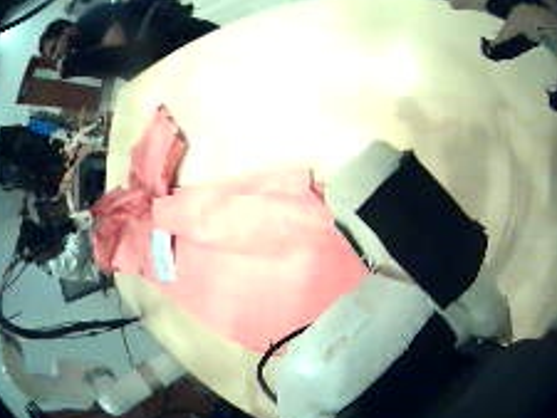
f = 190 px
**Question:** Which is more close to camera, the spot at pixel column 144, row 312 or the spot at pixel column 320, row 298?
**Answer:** Closer: the spot at pixel column 320, row 298

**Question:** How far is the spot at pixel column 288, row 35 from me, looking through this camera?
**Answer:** Depth: 166 mm.

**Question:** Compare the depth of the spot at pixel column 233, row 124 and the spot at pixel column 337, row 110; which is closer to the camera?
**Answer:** That's the spot at pixel column 337, row 110.

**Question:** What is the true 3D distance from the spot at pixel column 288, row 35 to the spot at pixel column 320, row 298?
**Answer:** Approximately 297 mm.

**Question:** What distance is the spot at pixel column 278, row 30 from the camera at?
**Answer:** I'd say 170 mm.

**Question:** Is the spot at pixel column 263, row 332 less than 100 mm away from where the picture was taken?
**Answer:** no

